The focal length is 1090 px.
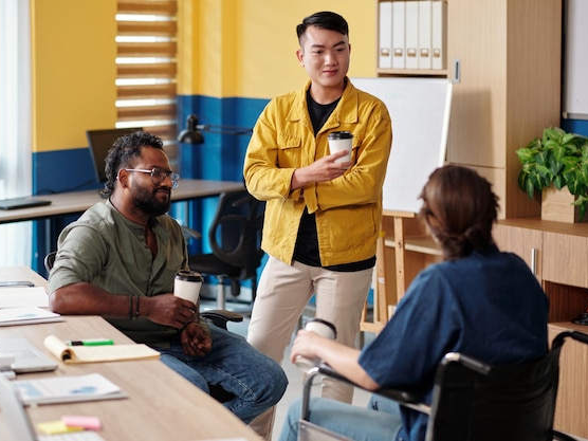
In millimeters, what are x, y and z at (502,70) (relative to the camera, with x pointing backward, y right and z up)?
(-5121, 981, 705)

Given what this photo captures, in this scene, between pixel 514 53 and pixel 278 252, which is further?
pixel 514 53

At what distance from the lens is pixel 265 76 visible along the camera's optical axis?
7.04m

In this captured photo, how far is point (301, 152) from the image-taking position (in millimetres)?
4063

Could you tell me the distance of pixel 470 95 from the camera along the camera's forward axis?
17.4 feet

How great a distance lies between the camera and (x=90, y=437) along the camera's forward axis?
2.33 metres

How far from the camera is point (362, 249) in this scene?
13.1 feet

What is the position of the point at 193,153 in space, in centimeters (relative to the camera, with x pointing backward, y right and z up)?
(-739, -69, 45)

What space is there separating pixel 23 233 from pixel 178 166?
4.41 ft

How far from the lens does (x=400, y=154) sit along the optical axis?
5514 millimetres

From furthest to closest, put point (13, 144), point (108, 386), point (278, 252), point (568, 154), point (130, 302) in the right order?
point (13, 144)
point (568, 154)
point (278, 252)
point (130, 302)
point (108, 386)

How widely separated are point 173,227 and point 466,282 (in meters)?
1.45

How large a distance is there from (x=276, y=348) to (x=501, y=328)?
5.28ft

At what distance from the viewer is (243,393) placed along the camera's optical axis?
139 inches

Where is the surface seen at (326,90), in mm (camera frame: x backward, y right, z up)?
(-4064, 120, 486)

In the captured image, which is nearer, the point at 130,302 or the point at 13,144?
the point at 130,302

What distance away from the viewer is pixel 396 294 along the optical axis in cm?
590

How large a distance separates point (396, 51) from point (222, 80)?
1.80 meters

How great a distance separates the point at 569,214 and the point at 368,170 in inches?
57.9

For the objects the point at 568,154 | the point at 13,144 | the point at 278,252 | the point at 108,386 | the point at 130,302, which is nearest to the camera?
the point at 108,386

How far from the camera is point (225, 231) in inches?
249

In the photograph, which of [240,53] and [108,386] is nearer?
[108,386]

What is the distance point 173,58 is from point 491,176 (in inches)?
111
